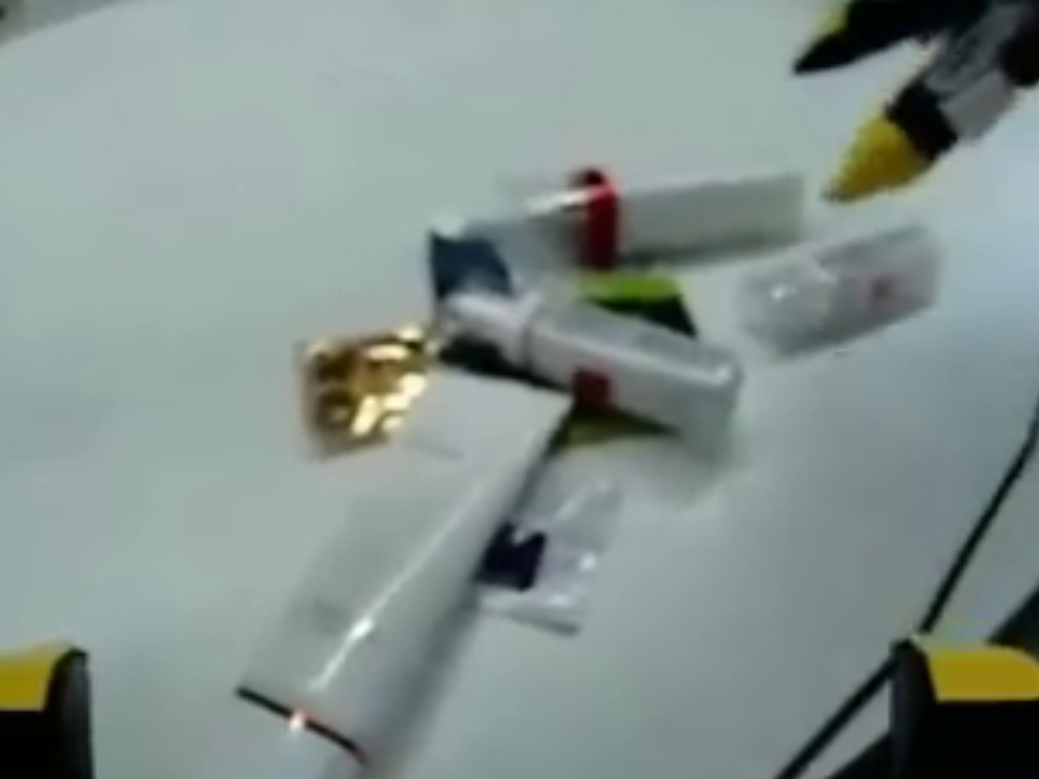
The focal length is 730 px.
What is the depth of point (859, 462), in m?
0.262
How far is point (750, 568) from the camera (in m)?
0.233
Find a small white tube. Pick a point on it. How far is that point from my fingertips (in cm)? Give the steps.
Where the fingertips would meet: at (451, 624), depth: about 12.4 cm
Small white tube: at (333, 681), depth: about 18.4 cm
Ahead = object depth - fingertip depth = 18.4 - 12.4 = 6.0 cm
Right of the fingertips: about -3.4 cm
Down from the fingertips: about 4.3 cm
Straight-line distance = sqrt(ahead^2 + right^2 + down^2) = sqrt(6.0^2 + (-3.4)^2 + 4.3^2) = 8.1 cm
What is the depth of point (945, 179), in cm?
43.5
